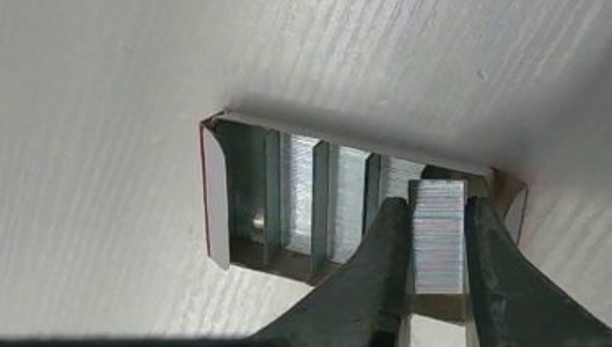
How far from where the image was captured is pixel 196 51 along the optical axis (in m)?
0.174

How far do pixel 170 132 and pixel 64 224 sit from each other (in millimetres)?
54

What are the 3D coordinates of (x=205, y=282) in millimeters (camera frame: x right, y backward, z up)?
(-26, -208, -30)

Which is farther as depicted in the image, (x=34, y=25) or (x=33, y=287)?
(x=33, y=287)

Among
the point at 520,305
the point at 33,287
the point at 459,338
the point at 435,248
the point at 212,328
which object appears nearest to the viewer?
the point at 520,305

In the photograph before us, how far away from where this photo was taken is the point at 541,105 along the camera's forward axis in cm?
14.2

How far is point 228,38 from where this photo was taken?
168 millimetres

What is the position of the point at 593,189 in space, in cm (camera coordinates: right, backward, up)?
(6.2, -14.5, -0.4)

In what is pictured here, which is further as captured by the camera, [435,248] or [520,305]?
[435,248]

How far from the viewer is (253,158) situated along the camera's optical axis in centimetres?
17.3

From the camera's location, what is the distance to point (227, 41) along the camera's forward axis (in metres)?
0.169

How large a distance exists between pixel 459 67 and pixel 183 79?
0.229 ft

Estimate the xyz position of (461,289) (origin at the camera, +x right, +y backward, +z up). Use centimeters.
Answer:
(3.5, -15.6, -2.6)

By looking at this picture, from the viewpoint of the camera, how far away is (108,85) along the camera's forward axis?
0.190 meters

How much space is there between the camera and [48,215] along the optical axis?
223mm

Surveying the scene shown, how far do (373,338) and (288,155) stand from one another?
0.318ft

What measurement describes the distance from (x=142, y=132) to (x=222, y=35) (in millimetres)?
39

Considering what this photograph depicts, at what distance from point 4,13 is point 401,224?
126mm

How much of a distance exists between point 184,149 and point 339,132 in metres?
0.044

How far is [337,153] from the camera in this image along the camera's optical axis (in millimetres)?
167

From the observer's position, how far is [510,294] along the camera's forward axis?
0.089m

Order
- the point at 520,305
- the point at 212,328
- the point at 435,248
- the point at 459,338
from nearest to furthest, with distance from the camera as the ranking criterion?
1. the point at 520,305
2. the point at 435,248
3. the point at 459,338
4. the point at 212,328

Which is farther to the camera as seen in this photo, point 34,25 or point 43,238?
point 43,238
